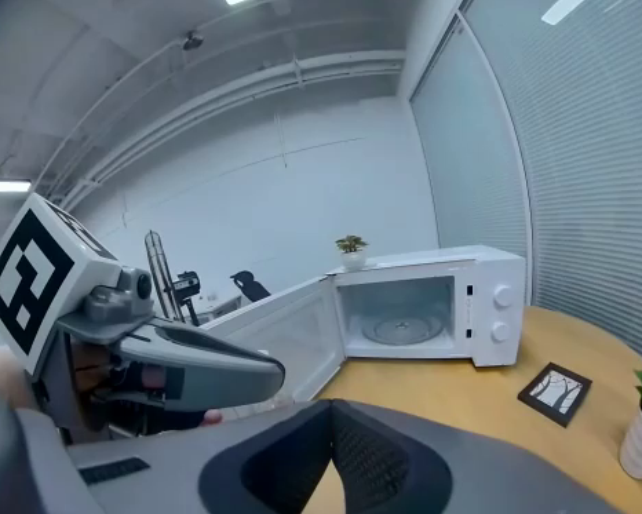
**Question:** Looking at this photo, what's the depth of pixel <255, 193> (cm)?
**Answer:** 227.7 cm

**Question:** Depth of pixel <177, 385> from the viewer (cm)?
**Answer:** 8.7 cm

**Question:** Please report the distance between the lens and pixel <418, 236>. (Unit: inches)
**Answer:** 79.5 in

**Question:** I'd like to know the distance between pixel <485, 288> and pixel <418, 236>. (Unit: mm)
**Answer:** 1818 mm

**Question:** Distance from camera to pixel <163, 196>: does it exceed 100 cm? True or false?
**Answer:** true

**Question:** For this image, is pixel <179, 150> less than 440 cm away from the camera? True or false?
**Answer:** true

